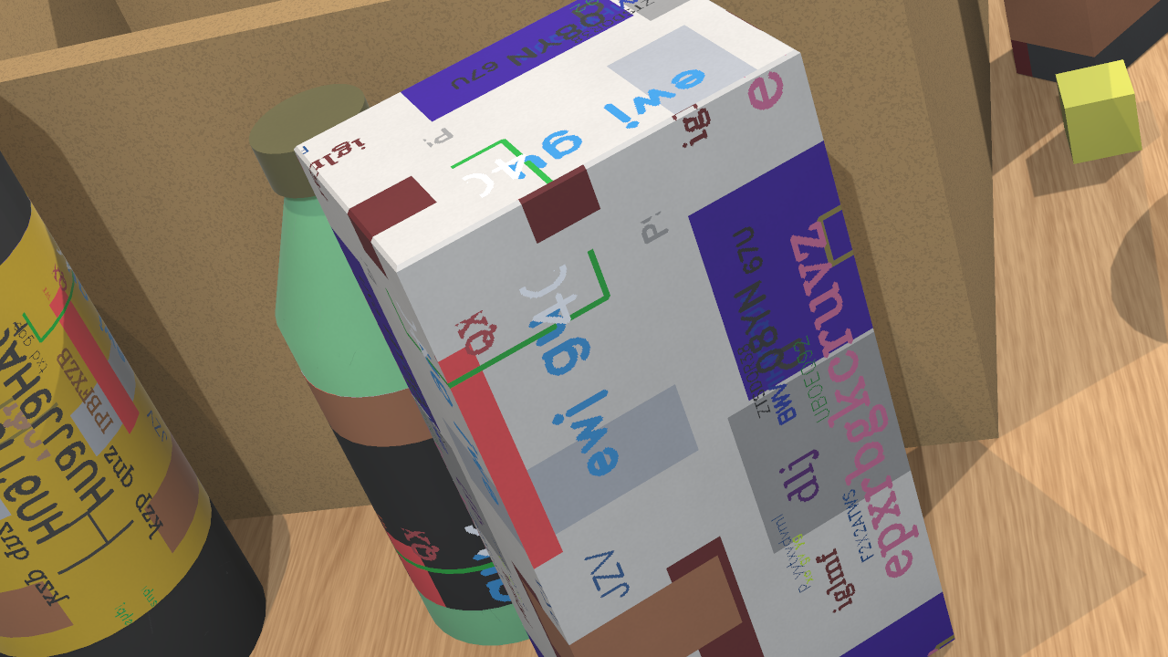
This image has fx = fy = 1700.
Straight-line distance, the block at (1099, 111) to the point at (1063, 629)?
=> 0.207 meters
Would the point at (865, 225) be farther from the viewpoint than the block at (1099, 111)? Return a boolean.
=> false
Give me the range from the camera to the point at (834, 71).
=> 0.418 meters
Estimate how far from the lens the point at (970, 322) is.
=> 0.460 meters
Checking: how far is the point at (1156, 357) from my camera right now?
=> 0.491 meters
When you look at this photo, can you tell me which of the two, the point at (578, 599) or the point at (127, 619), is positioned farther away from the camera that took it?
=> the point at (127, 619)
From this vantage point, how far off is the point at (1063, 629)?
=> 0.426 meters
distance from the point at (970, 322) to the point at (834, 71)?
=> 0.086 meters
